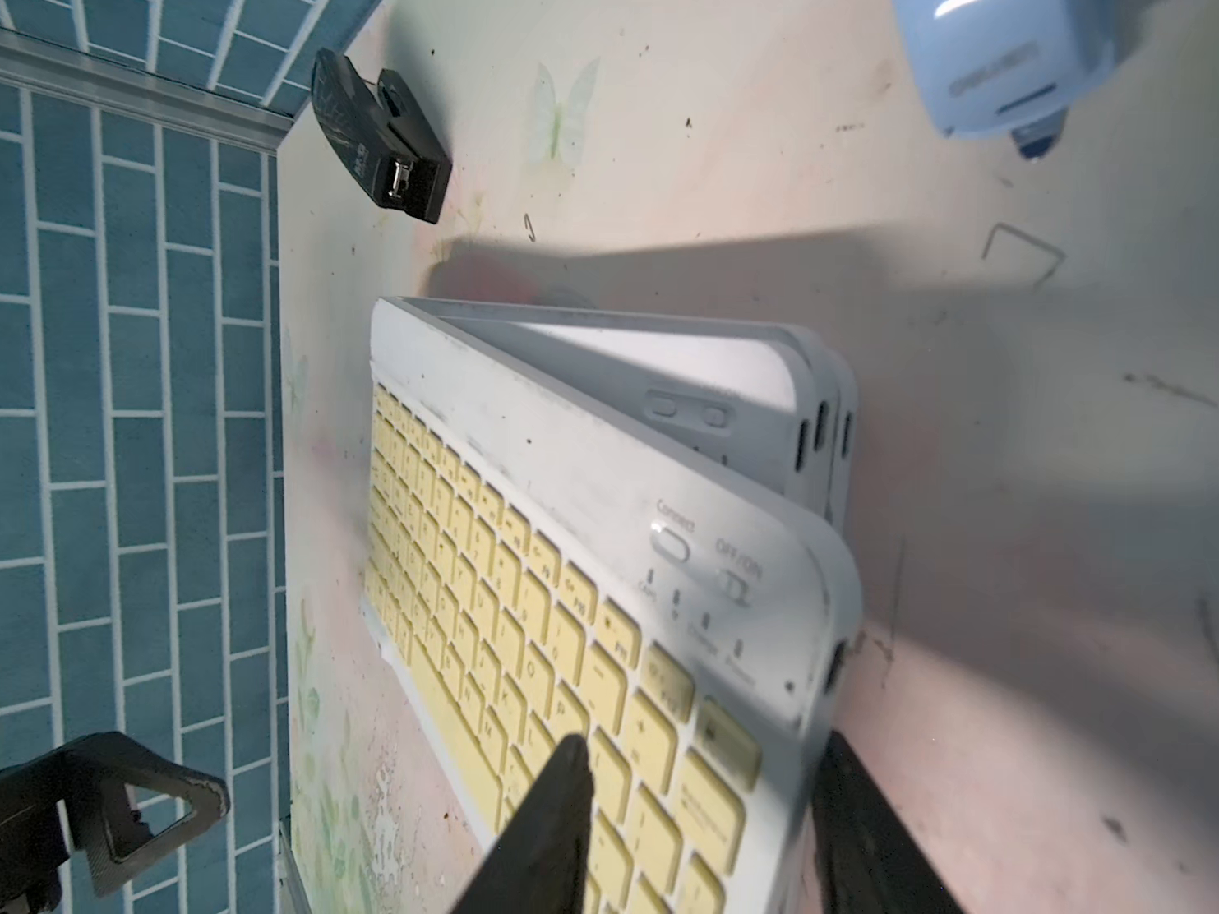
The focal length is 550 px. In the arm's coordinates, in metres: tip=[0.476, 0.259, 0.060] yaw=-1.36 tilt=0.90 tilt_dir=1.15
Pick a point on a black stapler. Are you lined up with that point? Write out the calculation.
Black stapler: pixel (380, 138)
Where the gripper would land if it went straight down: (688, 754)
Gap right in the picture ~ -0.205 m
Gap up in the picture ~ 0.178 m
Picture right, in the arm's axes = (cos(yaw), sin(yaw)) = (cos(-1.36), sin(-1.36)) = (0.209, -0.978)
Picture up, in the arm's axes = (-sin(yaw), cos(yaw)) = (0.978, 0.209)
Move = gap right * picture right + gap up * picture up = -0.205 * (0.209, -0.978) + 0.178 * (0.978, 0.209) = (0.131, 0.238) m
New position = tip + move = (0.476, 0.259) + (0.131, 0.238) = (0.607, 0.497) m
Distance to move = sqrt(0.131**2 + 0.238**2) = 0.272 m
Lined up (within 0.02 m)? 0.272 >= 0.02, so no
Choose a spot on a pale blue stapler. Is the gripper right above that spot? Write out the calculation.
Pale blue stapler: pixel (991, 31)
Where the gripper would land if it went straight down: (688, 754)
Gap right in the picture ~ 0.044 m
Gap up in the picture ~ 0.101 m
Picture right, in the arm's axes = (cos(yaw), sin(yaw)) = (cos(-1.36), sin(-1.36)) = (0.209, -0.978)
Picture up, in the arm's axes = (-sin(yaw), cos(yaw)) = (0.978, 0.209)
Move = gap right * picture right + gap up * picture up = 0.044 * (0.209, -0.978) + 0.101 * (0.978, 0.209) = (0.108, -0.022) m
New position = tip + move = (0.476, 0.259) + (0.108, -0.022) = (0.584, 0.237) m
Distance to move = sqrt(0.108**2 + (-0.022)**2) = 0.110 m
Lined up (within 0.02 m)? 0.110 >= 0.02, so no
